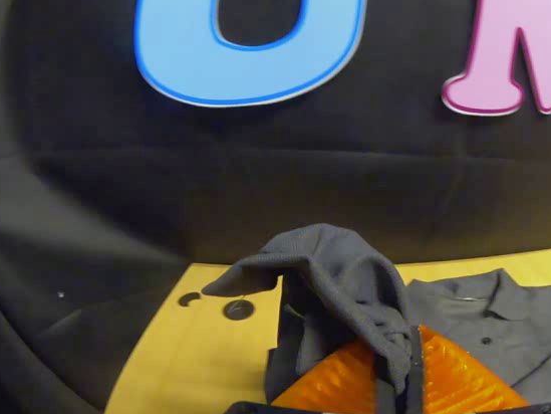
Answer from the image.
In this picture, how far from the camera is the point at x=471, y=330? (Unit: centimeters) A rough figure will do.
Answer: Close to 34 centimeters.
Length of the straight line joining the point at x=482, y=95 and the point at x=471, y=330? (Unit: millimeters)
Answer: approx 368 millimeters
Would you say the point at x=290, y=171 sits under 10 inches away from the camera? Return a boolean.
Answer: false
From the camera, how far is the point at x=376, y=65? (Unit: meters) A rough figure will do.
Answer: 0.35 meters or so.
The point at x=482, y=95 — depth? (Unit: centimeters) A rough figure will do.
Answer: Estimated at 33 centimeters.
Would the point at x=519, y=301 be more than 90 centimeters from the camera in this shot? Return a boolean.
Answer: false
